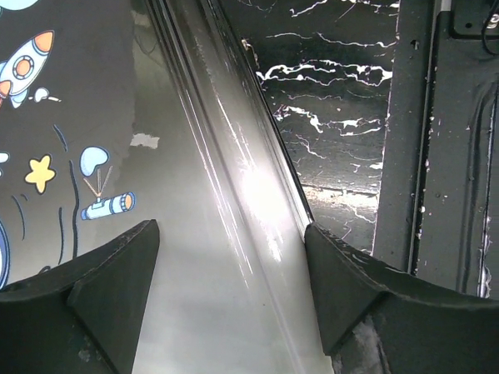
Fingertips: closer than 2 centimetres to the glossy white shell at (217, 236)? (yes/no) Yes.
